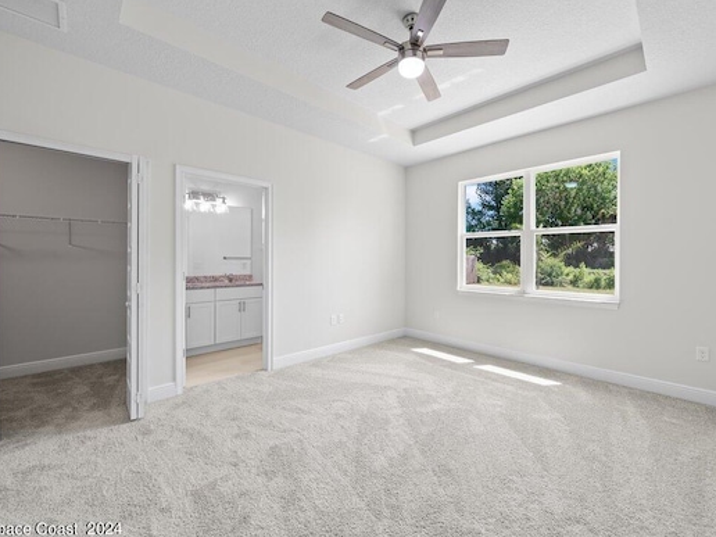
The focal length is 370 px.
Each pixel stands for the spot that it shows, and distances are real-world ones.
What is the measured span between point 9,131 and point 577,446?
4.25 meters

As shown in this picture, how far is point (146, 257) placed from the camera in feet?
9.53

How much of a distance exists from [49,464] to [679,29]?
4.56m

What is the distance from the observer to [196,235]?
5.39 meters

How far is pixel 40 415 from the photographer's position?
2.87 m

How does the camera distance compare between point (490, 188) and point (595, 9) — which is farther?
point (490, 188)

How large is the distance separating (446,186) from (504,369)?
2.46 m

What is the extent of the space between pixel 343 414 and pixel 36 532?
68.4 inches

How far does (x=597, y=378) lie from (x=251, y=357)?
3.77 metres

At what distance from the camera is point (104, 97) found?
289 cm

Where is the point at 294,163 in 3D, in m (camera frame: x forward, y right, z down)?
(4.14, -0.70, -1.20)

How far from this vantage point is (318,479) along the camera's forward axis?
6.66 feet

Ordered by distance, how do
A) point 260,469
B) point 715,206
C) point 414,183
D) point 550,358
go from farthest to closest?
point 414,183 > point 550,358 > point 715,206 > point 260,469

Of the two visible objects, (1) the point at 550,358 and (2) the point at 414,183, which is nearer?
(1) the point at 550,358

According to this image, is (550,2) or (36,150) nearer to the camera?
(550,2)

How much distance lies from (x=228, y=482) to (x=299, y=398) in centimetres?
117

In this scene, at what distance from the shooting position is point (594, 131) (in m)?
3.49

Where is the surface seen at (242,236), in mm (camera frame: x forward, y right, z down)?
(5836, -1805, -510)

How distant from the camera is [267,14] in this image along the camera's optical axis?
246 centimetres

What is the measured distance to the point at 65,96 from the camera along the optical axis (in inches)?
107

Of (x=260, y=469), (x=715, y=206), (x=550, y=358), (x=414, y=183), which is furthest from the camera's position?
(x=414, y=183)

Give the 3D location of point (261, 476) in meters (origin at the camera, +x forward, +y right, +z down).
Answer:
(2.07, -0.52, 1.14)

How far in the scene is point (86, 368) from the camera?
13.5 feet
